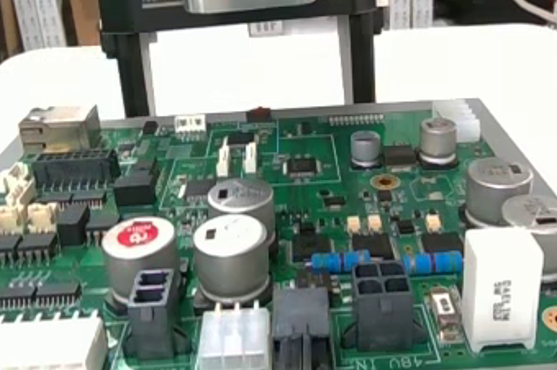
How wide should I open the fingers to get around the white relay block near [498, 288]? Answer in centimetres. 1.6cm.
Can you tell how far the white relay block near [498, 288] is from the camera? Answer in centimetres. 13.5cm.
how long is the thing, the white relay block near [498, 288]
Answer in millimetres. 26mm.
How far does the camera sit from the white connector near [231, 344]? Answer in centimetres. 13.4cm.
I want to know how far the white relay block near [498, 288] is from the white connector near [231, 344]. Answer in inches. 2.3in.
